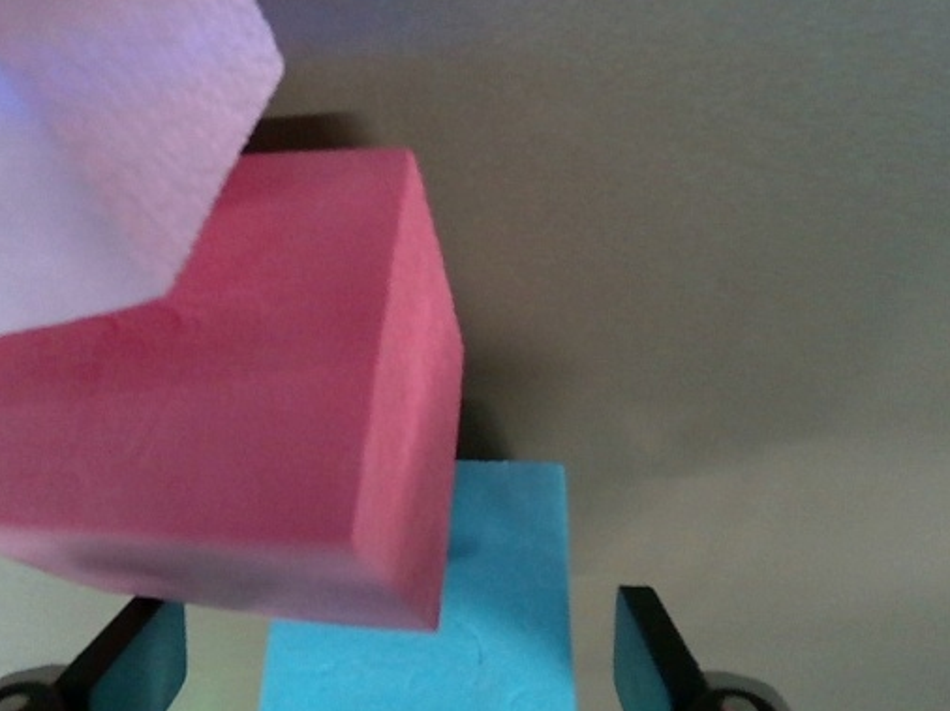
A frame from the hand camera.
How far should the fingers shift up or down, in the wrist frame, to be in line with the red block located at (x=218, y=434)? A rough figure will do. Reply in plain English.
Nudge it 6 centimeters up.

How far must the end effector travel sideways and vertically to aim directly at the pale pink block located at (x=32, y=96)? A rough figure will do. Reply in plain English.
That's 2 centimeters to the left and 9 centimeters up.

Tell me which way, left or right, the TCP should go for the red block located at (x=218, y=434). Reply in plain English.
From what I can see, left.

